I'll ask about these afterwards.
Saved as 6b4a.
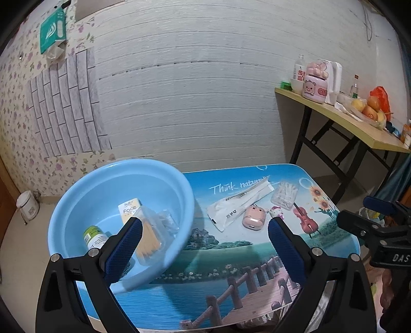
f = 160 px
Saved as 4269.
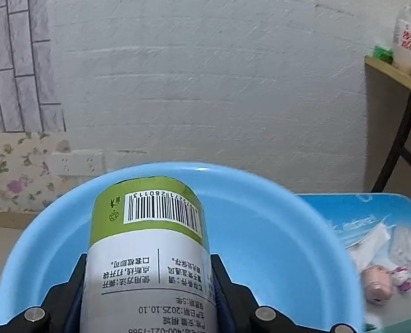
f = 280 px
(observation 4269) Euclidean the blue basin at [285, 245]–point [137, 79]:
60.6 cm
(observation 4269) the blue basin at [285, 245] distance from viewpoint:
23.7 cm
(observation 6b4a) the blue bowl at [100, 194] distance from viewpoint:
27.6 cm
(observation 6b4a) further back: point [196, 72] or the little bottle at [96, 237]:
point [196, 72]
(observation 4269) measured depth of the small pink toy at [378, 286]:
24.5 cm
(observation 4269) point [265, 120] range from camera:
81.0 cm
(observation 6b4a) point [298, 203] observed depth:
32.4 cm
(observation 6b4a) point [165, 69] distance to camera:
58.0 cm
